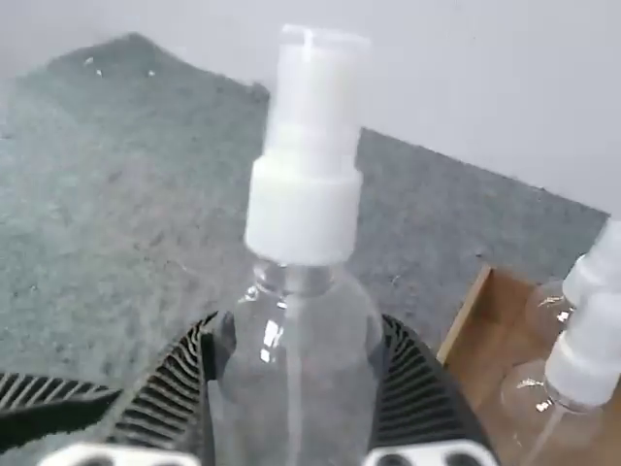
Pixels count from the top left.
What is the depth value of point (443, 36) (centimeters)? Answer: Roughly 51.1 centimeters from the viewpoint.
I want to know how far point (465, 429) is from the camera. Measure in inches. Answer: Roughly 3.3 inches from the viewpoint.
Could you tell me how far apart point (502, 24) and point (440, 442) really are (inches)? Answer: Estimated: 19.9 inches.
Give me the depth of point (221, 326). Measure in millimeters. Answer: It's 115 millimeters away.
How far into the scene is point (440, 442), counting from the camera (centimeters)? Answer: Roughly 7.9 centimeters from the viewpoint.
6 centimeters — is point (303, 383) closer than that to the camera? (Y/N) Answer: N
